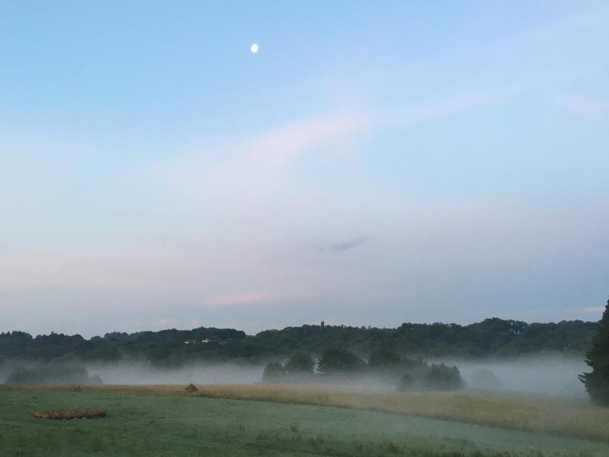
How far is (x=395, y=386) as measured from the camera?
77965 mm

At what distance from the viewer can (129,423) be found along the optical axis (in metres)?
27.7

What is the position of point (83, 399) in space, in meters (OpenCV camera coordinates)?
(-14.63, 11.38, 37.46)

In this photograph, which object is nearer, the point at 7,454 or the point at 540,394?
the point at 7,454

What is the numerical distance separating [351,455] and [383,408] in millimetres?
22621

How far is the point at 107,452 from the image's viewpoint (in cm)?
1980

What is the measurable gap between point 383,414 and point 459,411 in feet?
19.4

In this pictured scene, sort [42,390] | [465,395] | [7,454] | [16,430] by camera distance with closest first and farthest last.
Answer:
[7,454] → [16,430] → [42,390] → [465,395]

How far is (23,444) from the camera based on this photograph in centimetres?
2017

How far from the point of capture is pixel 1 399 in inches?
1379

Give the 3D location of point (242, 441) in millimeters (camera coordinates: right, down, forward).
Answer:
(-2667, 9184, 24597)

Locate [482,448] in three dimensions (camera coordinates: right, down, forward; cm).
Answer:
(810, 1004, 2663)

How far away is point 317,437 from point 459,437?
899 cm

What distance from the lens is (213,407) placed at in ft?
121

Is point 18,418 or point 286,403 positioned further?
point 286,403

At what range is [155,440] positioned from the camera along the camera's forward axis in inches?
913

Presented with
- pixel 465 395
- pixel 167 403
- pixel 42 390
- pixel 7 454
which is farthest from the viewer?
pixel 465 395

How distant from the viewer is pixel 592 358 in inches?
2298

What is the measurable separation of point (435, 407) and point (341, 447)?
22.8 meters

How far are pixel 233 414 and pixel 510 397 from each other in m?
33.2

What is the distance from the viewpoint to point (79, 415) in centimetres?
2912

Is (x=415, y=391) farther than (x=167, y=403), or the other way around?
(x=415, y=391)

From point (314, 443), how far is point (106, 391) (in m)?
29.4
